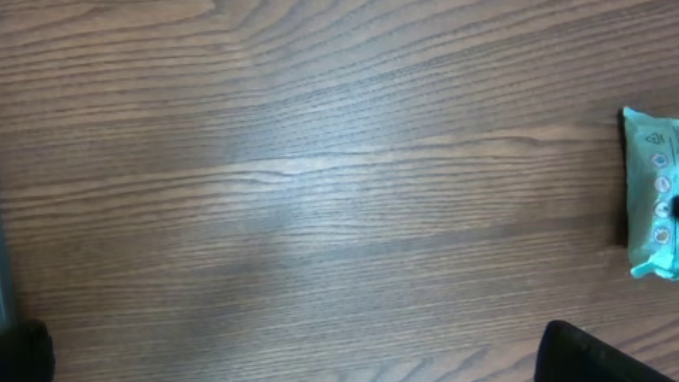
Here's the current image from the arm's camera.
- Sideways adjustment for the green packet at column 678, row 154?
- Around 28.7 cm right.
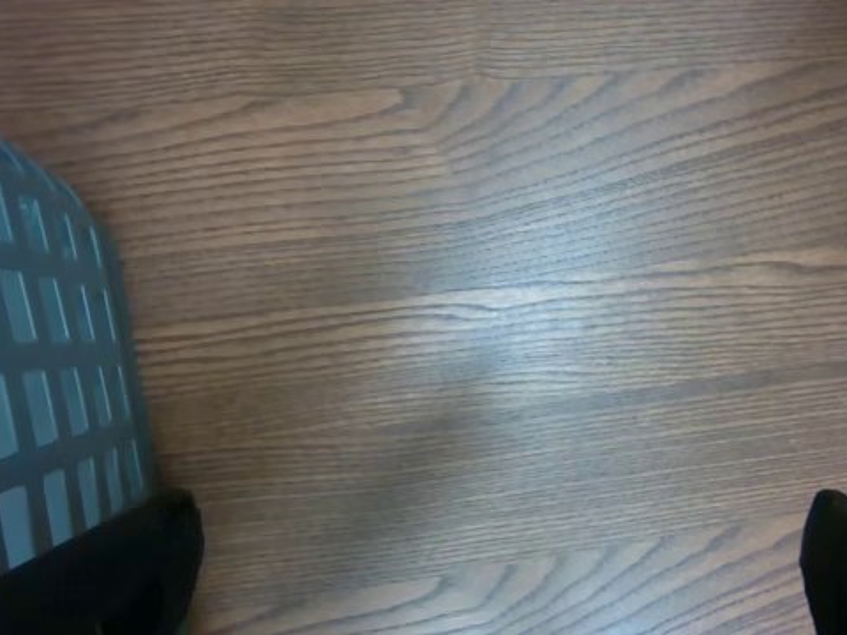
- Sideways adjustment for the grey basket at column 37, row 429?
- Around 15.8 cm left.
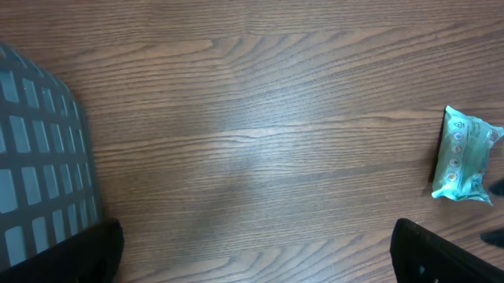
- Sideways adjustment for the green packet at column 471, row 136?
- Around 30.5 cm right.
